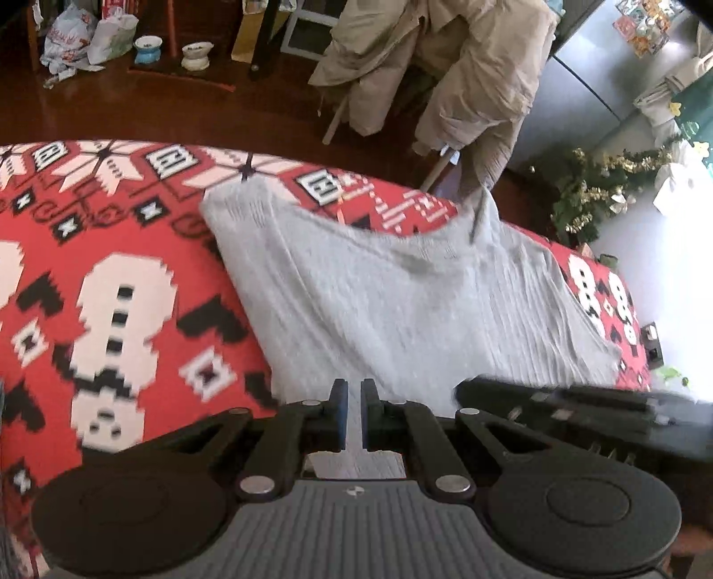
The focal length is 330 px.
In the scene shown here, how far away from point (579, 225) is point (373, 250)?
1351 millimetres

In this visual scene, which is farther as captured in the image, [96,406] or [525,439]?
[96,406]

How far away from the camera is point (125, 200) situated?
0.623ft

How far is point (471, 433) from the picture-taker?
3.15 inches

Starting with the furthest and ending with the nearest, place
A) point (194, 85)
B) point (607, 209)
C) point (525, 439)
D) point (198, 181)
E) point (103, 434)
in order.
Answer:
point (607, 209), point (194, 85), point (198, 181), point (103, 434), point (525, 439)

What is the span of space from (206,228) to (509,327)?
0.830 ft

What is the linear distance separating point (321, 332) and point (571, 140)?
153.3cm

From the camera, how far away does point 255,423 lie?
0.09 m

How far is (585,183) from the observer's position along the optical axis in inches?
39.88

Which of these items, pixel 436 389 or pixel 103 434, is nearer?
pixel 103 434

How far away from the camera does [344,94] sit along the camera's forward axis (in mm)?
797

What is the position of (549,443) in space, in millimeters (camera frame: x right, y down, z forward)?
(50, 34, 70)

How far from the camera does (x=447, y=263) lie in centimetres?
25.2

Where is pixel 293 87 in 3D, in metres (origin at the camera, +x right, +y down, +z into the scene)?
(-0.245, -0.882, 1.078)

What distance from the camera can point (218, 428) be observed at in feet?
0.26

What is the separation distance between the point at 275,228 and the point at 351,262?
0.05m

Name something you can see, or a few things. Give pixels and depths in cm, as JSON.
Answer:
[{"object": "grey shirt", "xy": [400, 303], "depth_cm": 22.4}, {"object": "beige coat", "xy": [446, 66], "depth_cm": 63.2}, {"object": "tinsel-decked plant", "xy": [592, 192], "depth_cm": 99.8}]

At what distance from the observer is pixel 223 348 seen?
186 mm
